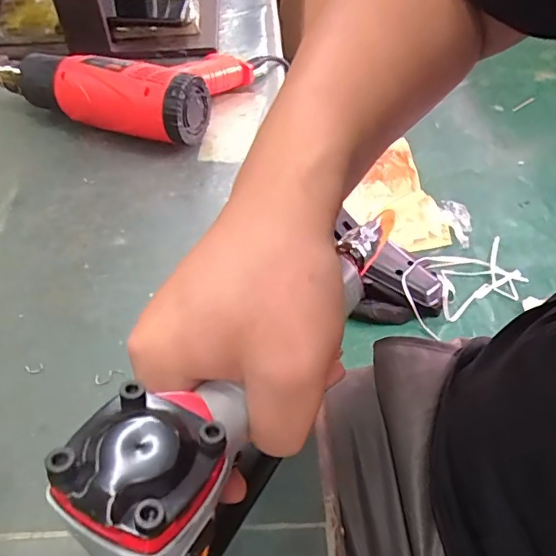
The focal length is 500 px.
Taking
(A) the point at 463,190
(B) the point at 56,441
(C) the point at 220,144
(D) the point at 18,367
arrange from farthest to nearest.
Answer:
(A) the point at 463,190 > (C) the point at 220,144 > (D) the point at 18,367 > (B) the point at 56,441

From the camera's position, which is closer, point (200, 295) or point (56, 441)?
point (200, 295)

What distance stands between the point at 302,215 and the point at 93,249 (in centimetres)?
30.9

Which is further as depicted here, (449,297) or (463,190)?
(463,190)

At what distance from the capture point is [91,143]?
0.566 metres

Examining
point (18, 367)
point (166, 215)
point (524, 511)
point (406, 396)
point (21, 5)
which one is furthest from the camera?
point (21, 5)

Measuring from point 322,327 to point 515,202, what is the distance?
1.670m

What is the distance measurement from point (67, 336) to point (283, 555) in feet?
0.755

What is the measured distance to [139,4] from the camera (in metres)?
0.708

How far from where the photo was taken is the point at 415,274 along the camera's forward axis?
1320 mm

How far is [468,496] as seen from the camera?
1.060 feet

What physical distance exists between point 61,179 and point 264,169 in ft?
1.250

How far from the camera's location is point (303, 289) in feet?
0.609

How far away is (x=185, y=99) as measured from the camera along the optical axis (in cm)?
50.7

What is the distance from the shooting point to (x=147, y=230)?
1.549ft

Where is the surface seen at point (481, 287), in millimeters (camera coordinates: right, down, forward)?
(559, 31, 1404)

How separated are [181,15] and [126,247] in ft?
1.364

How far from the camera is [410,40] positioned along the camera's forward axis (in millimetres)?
270

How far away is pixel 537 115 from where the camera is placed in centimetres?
200.6

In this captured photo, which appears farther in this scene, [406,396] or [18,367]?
[406,396]

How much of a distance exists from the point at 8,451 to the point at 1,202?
272 millimetres

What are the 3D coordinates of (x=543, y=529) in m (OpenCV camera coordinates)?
(0.149, 0.142, 0.277)

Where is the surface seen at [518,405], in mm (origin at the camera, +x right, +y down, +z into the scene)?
(151, 81, 314)
